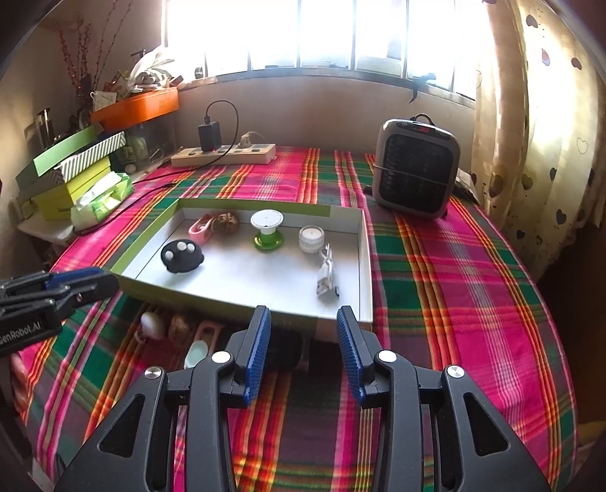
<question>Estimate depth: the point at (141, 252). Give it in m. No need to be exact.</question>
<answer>0.22 m.</answer>
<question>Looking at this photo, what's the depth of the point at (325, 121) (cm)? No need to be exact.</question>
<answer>53 cm.</answer>
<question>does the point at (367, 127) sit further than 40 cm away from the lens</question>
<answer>Yes.</answer>
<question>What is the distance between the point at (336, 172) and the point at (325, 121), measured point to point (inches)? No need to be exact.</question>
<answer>8 in.</answer>
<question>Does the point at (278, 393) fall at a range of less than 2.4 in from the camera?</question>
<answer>No.</answer>
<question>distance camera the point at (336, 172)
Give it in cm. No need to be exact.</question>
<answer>43 cm.</answer>
